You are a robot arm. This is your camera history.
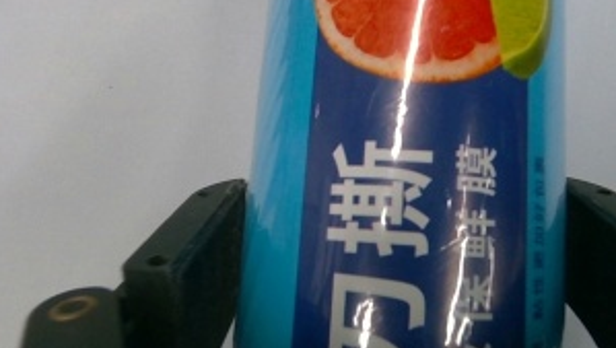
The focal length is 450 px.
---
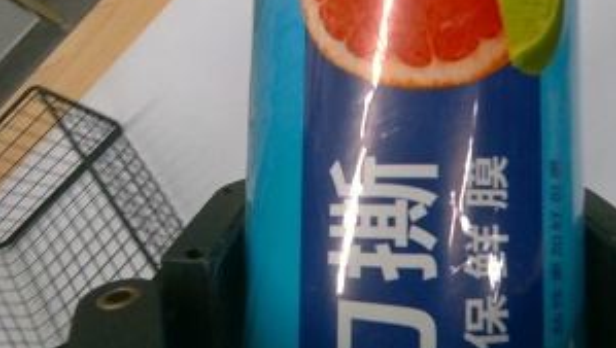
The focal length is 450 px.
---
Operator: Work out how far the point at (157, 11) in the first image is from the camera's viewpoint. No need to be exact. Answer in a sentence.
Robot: The distance between the lens and the point at (157, 11) in the first image is 14 cm.
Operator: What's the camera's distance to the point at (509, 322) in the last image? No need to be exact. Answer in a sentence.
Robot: Along the camera's viewing axis, the point at (509, 322) in the last image is 6 cm out.
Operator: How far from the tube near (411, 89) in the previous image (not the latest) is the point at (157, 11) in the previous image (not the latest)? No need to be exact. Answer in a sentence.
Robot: The direct distance between the point at (157, 11) in the previous image (not the latest) and the tube near (411, 89) in the previous image (not the latest) works out to 10 cm.
